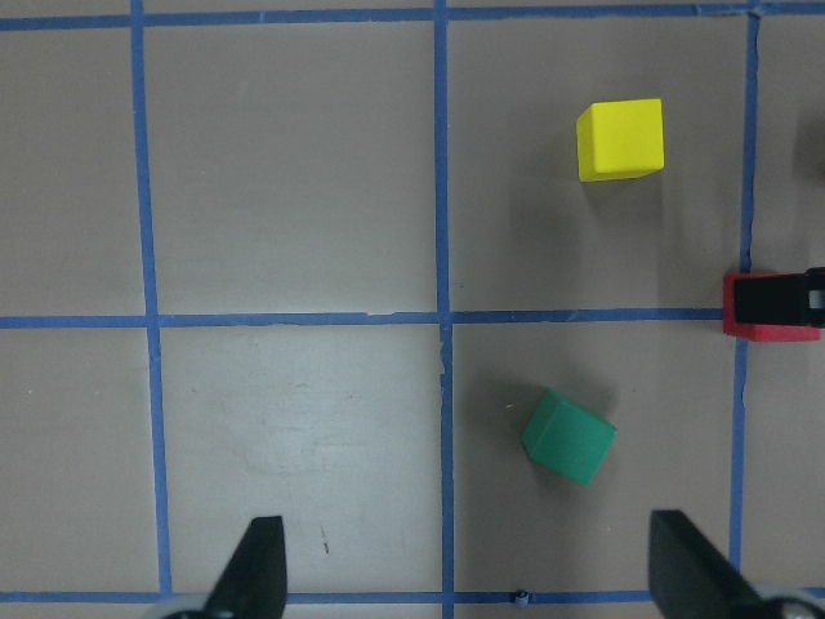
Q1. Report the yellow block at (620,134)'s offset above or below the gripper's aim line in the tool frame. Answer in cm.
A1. up by 15.2 centimetres

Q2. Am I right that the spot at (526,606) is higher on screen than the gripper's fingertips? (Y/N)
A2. N

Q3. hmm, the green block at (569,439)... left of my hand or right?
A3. right

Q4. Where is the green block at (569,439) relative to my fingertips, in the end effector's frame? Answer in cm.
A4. right by 9.7 centimetres; down by 6.6 centimetres; forward by 27.1 centimetres

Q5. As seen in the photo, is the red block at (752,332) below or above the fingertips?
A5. above

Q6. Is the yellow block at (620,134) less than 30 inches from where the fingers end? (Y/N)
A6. Y

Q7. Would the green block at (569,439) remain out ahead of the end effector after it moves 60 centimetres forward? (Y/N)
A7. N

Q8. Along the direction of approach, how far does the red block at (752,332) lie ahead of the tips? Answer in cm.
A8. 27.8 centimetres

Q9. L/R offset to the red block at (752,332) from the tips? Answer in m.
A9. right by 0.229 metres

